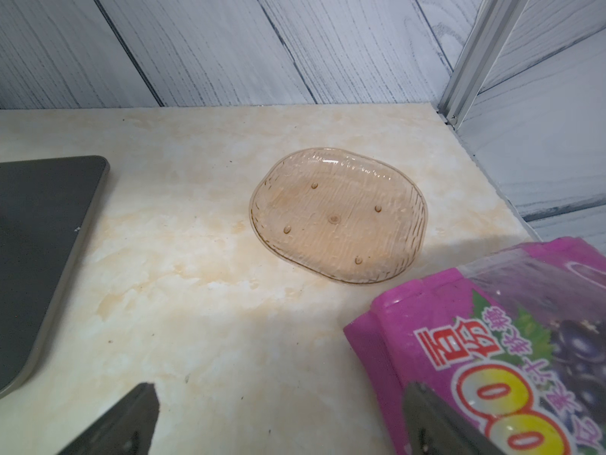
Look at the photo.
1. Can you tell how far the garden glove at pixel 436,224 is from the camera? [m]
No garden glove in view, so I can't say.
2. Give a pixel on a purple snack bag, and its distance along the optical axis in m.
513,334, 0.125 m
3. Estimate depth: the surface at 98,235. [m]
0.199 m or so.
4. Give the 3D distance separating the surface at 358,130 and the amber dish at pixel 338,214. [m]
Roughly 0.146 m in a straight line.
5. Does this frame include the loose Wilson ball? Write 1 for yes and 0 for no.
0
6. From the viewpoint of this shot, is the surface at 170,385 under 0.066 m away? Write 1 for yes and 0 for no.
0
